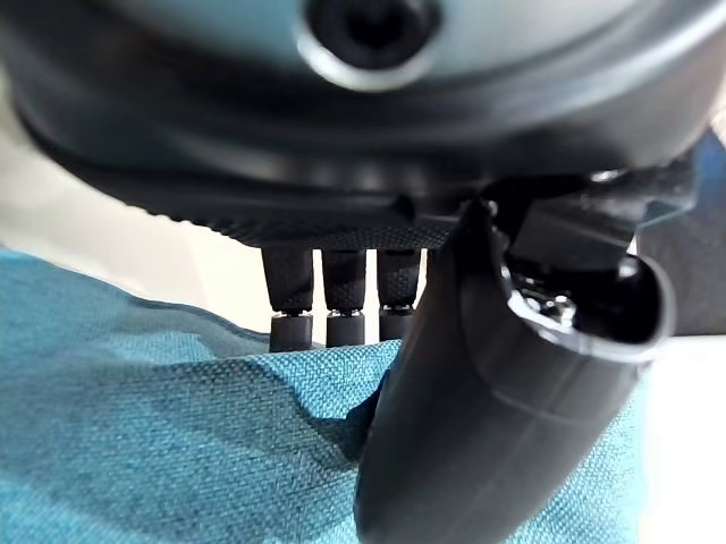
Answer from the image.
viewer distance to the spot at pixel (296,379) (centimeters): 8.9
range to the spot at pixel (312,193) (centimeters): 6.3
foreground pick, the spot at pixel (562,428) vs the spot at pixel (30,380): spot at pixel (562,428)
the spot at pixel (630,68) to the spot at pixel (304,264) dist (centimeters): 10.0
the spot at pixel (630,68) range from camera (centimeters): 4.5
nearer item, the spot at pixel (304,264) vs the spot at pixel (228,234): spot at pixel (228,234)
